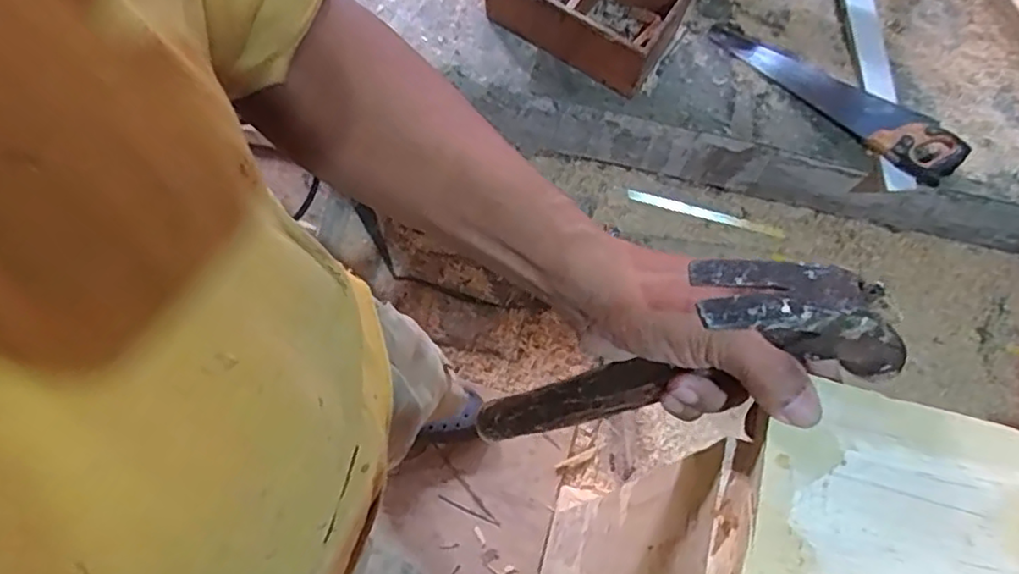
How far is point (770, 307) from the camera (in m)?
0.313
